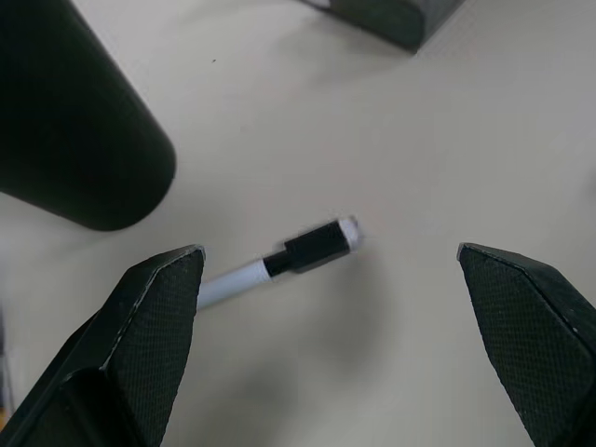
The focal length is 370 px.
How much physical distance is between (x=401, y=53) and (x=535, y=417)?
0.159 meters

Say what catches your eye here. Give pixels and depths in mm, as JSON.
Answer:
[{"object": "white marker", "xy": [278, 263], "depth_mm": 143}]

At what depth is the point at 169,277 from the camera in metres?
0.078

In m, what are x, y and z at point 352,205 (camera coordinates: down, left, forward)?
(-0.007, -0.021, 0.150)

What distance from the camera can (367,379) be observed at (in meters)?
0.122

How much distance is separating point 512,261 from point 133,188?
142 mm

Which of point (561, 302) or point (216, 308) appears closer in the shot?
point (561, 302)

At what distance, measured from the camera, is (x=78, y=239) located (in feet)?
0.551

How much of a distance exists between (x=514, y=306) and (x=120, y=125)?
0.140 m

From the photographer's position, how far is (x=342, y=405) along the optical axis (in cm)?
12.0

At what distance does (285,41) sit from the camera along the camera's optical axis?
0.193 meters

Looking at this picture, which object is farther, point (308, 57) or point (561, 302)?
point (308, 57)

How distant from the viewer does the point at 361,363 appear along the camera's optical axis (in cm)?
12.5

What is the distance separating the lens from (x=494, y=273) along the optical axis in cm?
8.4

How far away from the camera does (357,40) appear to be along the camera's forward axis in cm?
18.4

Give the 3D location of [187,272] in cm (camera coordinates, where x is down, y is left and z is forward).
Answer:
(1.2, 2.7, 8.8)

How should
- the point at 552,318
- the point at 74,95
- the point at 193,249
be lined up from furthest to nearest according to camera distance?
the point at 74,95 → the point at 193,249 → the point at 552,318
